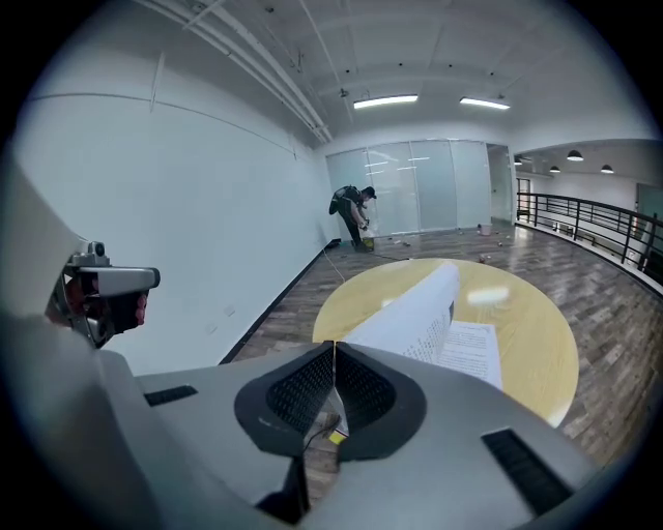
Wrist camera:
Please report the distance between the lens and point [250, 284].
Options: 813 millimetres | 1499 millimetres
1499 millimetres
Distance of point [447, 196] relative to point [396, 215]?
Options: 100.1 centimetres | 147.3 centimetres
147.3 centimetres
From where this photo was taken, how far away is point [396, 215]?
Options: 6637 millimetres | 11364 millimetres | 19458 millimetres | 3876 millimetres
3876 millimetres
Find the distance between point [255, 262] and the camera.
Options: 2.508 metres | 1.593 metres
1.593 metres
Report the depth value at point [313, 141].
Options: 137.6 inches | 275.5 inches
137.6 inches
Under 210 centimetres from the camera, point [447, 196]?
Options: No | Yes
No
